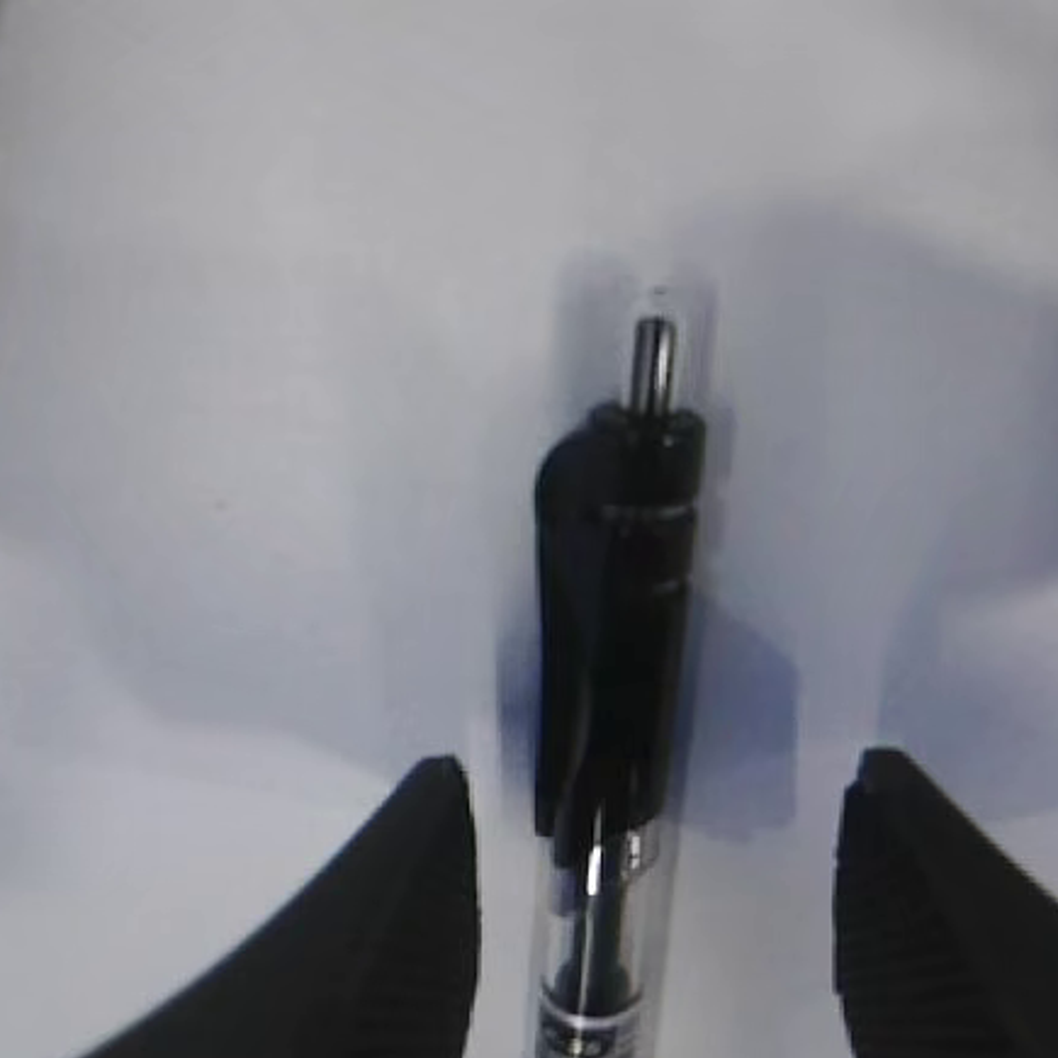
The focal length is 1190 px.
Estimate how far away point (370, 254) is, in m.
0.11
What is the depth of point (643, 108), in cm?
10.7
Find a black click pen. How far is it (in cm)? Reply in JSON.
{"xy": [618, 485], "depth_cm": 11.0}
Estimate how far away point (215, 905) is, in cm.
14.3
